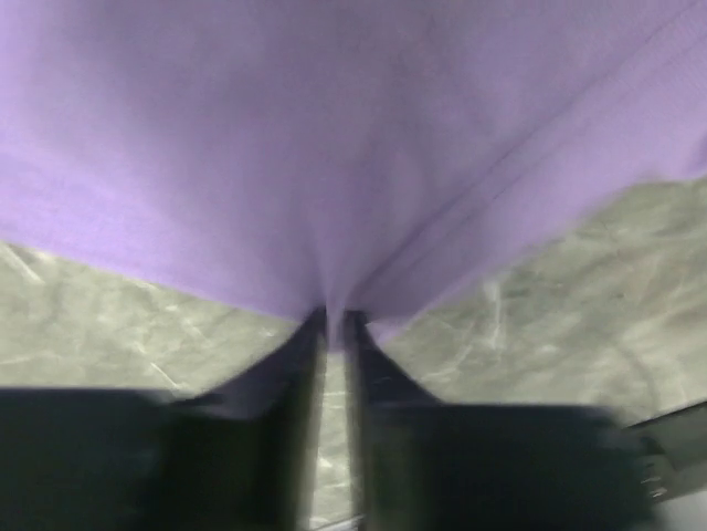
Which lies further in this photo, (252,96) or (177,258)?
(177,258)

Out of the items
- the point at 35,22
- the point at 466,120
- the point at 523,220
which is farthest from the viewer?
the point at 523,220

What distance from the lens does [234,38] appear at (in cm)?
8.9

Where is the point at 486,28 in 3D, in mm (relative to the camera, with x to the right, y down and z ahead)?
(29, -51, 91)

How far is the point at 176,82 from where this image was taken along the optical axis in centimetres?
9.4

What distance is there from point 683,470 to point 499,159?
270 mm

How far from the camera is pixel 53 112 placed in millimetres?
96

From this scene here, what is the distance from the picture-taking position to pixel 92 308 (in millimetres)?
141

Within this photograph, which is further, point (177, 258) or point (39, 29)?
point (177, 258)

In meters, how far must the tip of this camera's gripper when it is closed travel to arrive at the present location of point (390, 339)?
0.03

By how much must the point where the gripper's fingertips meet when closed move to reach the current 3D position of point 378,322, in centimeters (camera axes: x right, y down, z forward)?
(1.5, 0.2, 0.5)

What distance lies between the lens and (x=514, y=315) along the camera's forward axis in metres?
0.16

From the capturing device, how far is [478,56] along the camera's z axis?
9.6 cm

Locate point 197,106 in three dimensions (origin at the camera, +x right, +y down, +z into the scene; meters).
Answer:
(-0.035, -0.037, 0.098)

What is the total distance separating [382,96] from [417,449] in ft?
0.28

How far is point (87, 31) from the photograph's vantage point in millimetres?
86

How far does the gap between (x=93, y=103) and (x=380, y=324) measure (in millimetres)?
107

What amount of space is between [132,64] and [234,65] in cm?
2.1

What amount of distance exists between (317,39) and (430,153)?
39 millimetres

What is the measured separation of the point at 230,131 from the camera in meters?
0.10

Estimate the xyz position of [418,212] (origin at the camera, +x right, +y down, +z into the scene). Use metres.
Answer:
(0.019, -0.016, 0.123)

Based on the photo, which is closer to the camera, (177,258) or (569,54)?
(569,54)

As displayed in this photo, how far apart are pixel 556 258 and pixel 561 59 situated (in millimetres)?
64

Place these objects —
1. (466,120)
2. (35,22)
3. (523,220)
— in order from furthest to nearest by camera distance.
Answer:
(523,220) > (466,120) > (35,22)

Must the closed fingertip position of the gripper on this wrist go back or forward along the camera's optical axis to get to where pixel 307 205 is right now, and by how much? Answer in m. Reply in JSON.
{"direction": "back", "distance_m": 0.030}

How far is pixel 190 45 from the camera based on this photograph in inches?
3.51

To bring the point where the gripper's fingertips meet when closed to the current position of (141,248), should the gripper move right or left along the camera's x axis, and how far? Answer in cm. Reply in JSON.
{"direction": "left", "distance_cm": 5.5}
